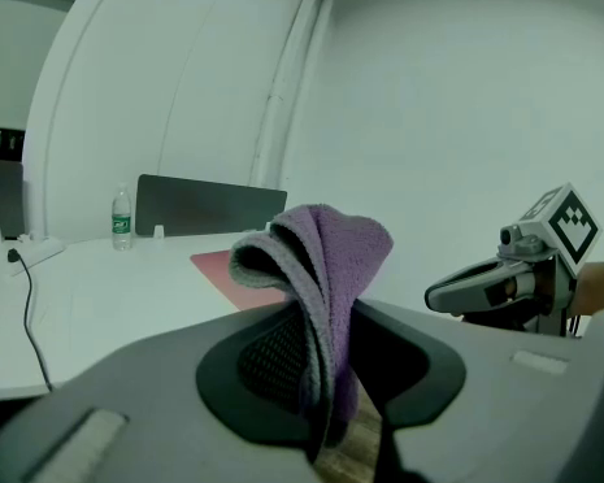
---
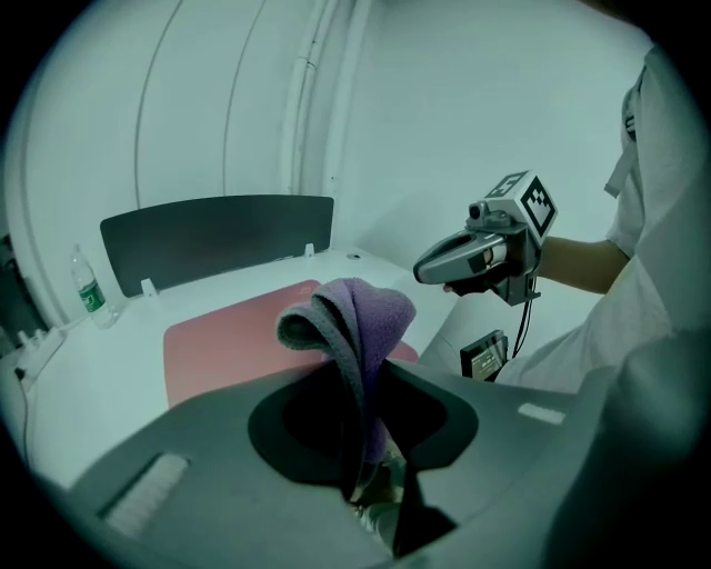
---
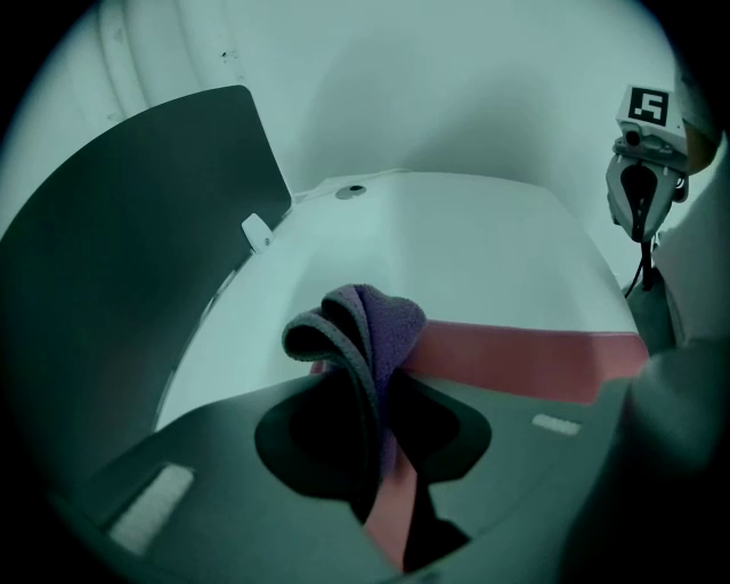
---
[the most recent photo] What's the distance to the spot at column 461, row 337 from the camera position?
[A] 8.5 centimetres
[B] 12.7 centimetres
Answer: B
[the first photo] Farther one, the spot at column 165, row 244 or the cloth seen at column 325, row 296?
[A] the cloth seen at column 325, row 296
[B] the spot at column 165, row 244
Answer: B
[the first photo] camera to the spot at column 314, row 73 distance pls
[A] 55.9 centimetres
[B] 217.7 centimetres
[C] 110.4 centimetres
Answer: C
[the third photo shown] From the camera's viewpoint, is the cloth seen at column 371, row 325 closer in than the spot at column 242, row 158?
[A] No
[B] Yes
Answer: B
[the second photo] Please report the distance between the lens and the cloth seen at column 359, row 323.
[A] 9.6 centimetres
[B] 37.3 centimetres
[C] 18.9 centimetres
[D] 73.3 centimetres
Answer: A
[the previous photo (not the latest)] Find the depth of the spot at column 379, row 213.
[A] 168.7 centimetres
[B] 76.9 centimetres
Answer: B
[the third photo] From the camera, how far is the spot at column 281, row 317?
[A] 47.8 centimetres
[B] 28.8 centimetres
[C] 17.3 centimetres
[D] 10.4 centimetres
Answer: C
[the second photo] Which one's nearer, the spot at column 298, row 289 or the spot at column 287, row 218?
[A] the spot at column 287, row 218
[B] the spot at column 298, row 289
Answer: B
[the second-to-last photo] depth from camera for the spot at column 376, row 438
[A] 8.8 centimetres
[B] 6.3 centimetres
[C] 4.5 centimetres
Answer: A
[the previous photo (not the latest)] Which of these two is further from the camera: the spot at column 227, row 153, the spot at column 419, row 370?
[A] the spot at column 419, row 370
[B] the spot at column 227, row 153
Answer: B
